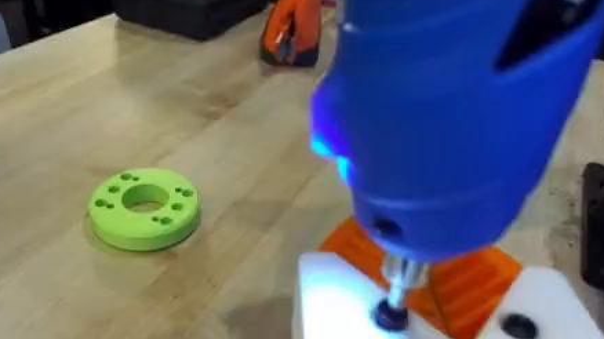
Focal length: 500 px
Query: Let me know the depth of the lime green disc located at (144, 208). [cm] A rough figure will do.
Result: Roughly 42 cm.
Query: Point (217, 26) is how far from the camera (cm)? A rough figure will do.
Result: I'd estimate 75 cm.
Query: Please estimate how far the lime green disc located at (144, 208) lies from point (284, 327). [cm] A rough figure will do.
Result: It comes to 16 cm.
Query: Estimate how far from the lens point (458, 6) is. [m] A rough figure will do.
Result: Somewhere near 0.08 m.
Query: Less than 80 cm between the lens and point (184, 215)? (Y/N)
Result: Y.
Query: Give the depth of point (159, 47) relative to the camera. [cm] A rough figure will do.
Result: That's 71 cm.
